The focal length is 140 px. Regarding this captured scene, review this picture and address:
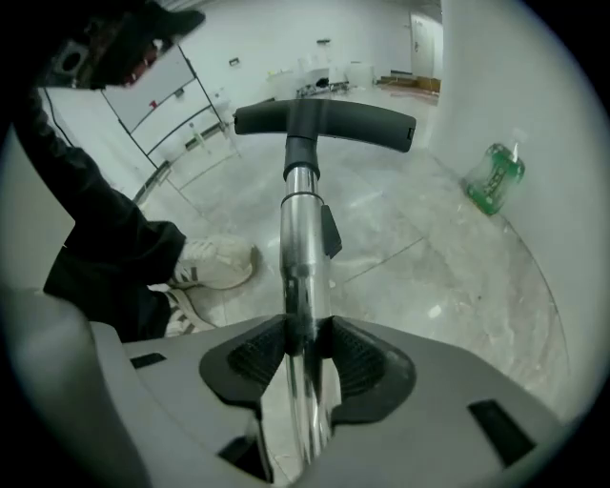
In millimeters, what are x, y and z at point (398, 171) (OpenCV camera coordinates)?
(261, -212, 352)

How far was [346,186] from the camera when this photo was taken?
0.357m

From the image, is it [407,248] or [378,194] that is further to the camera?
[378,194]

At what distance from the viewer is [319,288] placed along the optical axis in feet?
0.355

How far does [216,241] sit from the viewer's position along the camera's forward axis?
26.5 centimetres

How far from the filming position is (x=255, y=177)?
478 mm

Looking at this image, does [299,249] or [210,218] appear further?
[210,218]

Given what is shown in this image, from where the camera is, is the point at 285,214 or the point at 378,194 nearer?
the point at 285,214

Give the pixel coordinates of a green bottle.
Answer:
(495, 177)

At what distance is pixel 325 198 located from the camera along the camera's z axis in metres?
0.349

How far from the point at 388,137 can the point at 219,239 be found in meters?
0.335

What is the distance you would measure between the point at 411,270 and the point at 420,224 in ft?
0.360

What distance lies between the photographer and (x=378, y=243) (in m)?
0.262

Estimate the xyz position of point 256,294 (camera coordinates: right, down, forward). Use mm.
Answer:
(-100, 98, 262)

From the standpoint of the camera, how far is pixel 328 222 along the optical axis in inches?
4.81

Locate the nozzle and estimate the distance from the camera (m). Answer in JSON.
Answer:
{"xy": [324, 123], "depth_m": 0.148}

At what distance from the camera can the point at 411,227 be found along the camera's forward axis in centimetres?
26.1

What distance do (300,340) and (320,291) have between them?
4.1 cm

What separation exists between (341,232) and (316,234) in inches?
7.37

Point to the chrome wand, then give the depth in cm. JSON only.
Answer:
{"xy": [303, 277], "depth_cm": 10.8}
